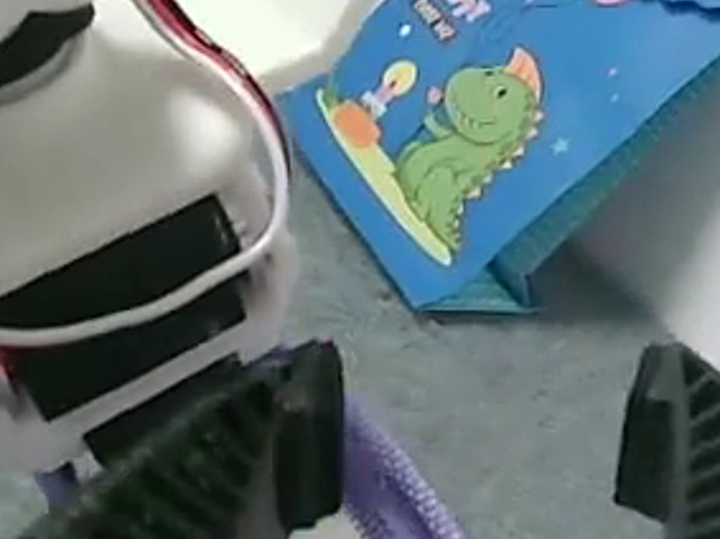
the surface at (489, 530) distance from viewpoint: 0.447 m.
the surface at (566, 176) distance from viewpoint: 0.536 m.
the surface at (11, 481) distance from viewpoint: 0.408 m.
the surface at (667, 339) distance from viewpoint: 0.600 m.
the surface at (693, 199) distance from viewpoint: 0.588 m.
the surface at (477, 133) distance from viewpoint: 0.574 m.
